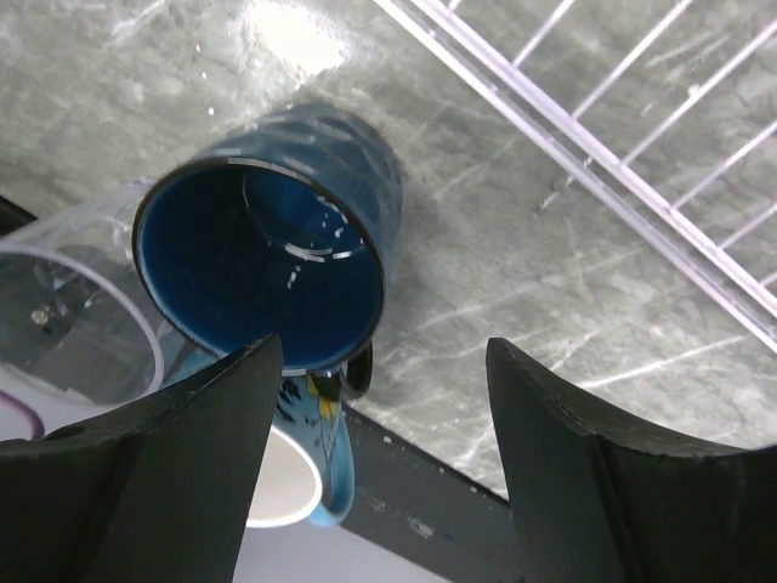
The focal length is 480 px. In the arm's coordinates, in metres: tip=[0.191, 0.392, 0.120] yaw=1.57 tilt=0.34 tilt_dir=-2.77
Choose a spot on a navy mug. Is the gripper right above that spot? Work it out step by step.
Navy mug: pixel (273, 255)
Spot straight below the gripper: (415, 213)
Error right in the picture ≈ -0.067 m
Error up in the picture ≈ -0.016 m
Picture right, in the arm's axes = (cos(yaw), sin(yaw)) = (cos(1.57), sin(1.57)) = (0.001, 1.000)
Picture up, in the arm's axes = (-sin(yaw), cos(yaw)) = (-1.000, 0.001)
Move = error right × picture right + error up × picture up = -0.067 × (0.001, 1.000) + (-0.016) × (-1.000, 0.001) = (0.016, -0.067) m
New position = tip + move = (0.191, 0.392) + (0.016, -0.067) = (0.207, 0.325) m
Distance to move = √(0.016² + (-0.067)²) = 0.069 m
Lined up (within 0.02 m)? 0.069 ≥ 0.02, so no
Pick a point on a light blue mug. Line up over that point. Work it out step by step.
Light blue mug: pixel (305, 467)
Spot straight below the gripper: (415, 213)
Error right in the picture ≈ -0.033 m
Error up in the picture ≈ -0.068 m
Picture right, in the arm's axes = (cos(yaw), sin(yaw)) = (cos(1.57), sin(1.57)) = (0.001, 1.000)
Picture up, in the arm's axes = (-sin(yaw), cos(yaw)) = (-1.000, 0.001)
Move = error right × picture right + error up × picture up = -0.033 × (0.001, 1.000) + (-0.068) × (-1.000, 0.001) = (0.068, -0.033) m
New position = tip + move = (0.191, 0.392) + (0.068, -0.033) = (0.259, 0.359) m
Distance to move = √(0.068² + (-0.033)²) = 0.076 m
Lined up before the move (within 0.02 m)? 0.076 ≥ 0.02, so no
